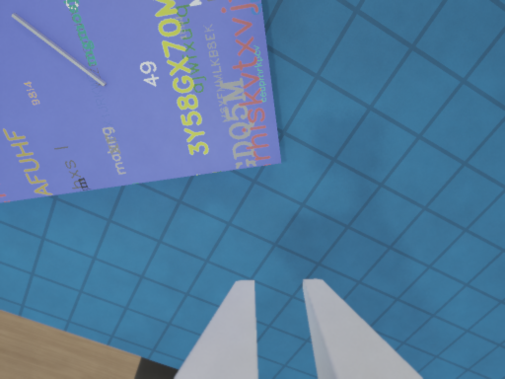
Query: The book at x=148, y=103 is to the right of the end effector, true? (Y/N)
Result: N
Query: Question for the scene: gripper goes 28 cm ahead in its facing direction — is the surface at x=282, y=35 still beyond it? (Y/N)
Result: N
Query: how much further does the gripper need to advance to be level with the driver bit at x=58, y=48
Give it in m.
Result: 0.11 m
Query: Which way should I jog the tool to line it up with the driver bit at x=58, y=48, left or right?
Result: left
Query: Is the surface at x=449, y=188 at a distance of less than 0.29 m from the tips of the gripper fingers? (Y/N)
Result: Y
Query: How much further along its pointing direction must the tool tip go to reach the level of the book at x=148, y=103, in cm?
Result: 11 cm
